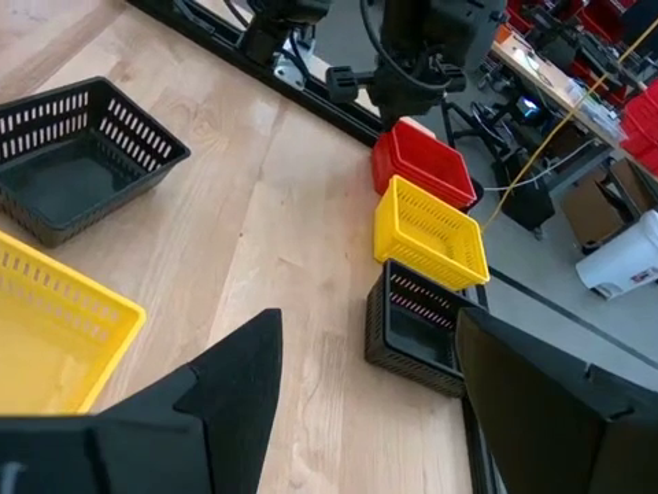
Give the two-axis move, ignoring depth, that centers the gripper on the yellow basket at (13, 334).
Shift 22.4 cm to the left and 10.3 cm down.

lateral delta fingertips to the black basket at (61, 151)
25.4 cm to the left.

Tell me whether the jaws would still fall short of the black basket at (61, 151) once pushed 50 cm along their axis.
no

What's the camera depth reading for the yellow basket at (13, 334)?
About 29.7 cm.

